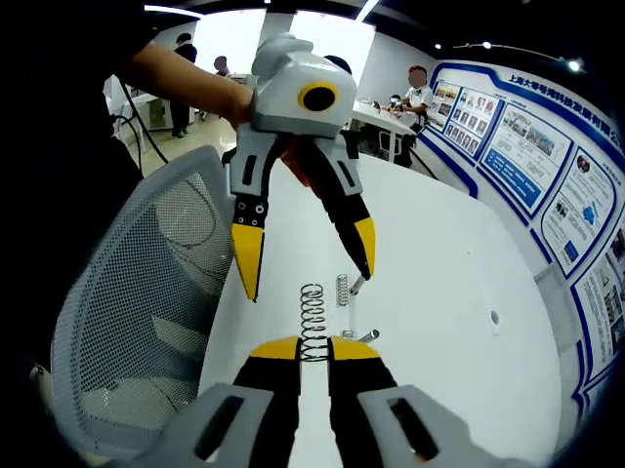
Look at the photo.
I'd like the distance from the camera to the point at (451,180). Answer: 262.1 centimetres
I'd like the distance from the camera to the point at (377,136). Answer: 223.8 centimetres
I'd like the distance from the camera to the point at (275,303). Answer: 27.9 centimetres
I'd like the distance from the camera to the point at (434,137). Answer: 307.2 centimetres
